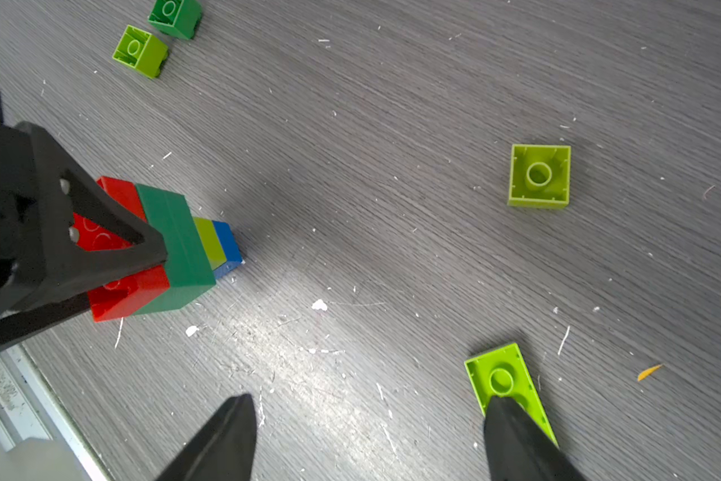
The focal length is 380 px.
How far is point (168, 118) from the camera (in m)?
0.34
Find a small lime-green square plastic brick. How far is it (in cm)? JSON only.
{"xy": [537, 163], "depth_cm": 22.0}
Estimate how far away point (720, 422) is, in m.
0.19
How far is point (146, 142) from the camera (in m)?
0.34
